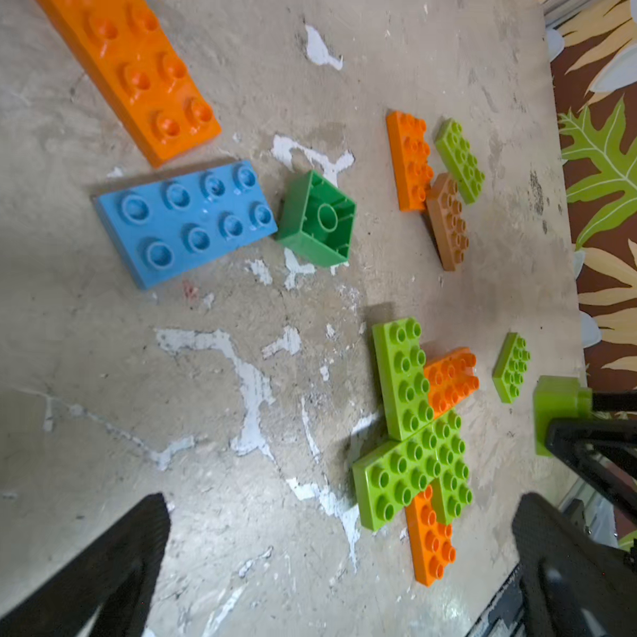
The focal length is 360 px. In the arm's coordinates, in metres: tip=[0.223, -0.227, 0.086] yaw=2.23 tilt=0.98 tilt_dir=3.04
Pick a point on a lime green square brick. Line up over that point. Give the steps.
Lime green square brick: at (558, 407)
Spot straight below the gripper: (217, 469)
Error right in the picture ~ 0.131 m
Error up in the picture ~ 0.020 m
Picture right, in the arm's axes = (cos(yaw), sin(yaw)) = (cos(2.23), sin(2.23)) = (-0.612, 0.790)
Picture up, in the arm's axes = (-sin(yaw), cos(yaw)) = (-0.790, -0.612)
Move = error right * picture right + error up * picture up = 0.131 * (-0.612, 0.790) + 0.020 * (-0.790, -0.612) = (-0.096, 0.091) m
Target = tip + move = (0.223, -0.227) + (-0.096, 0.091) = (0.127, -0.136) m
Distance to move = sqrt((-0.096)**2 + 0.091**2) = 0.132 m
Lined up to begin with (within 0.02 m)? 0.132 >= 0.02, so no
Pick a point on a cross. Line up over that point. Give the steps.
Cross: at (415, 441)
Spot straight below the gripper: (217, 469)
Error right in the picture ~ 0.113 m
Error up in the picture ~ 0.000 m
Picture right, in the arm's axes = (cos(yaw), sin(yaw)) = (cos(2.23), sin(2.23)) = (-0.612, 0.790)
Picture up, in the arm's axes = (-sin(yaw), cos(yaw)) = (-0.790, -0.612)
Move = error right * picture right + error up * picture up = 0.113 * (-0.612, 0.790) + 0.000 * (-0.790, -0.612) = (-0.069, 0.089) m
Target = tip + move = (0.223, -0.227) + (-0.069, 0.089) = (0.154, -0.138) m
Distance to move = sqrt((-0.069)**2 + 0.089**2) = 0.113 m
Lined up to begin with (within 0.02 m)? 0.113 >= 0.02, so no
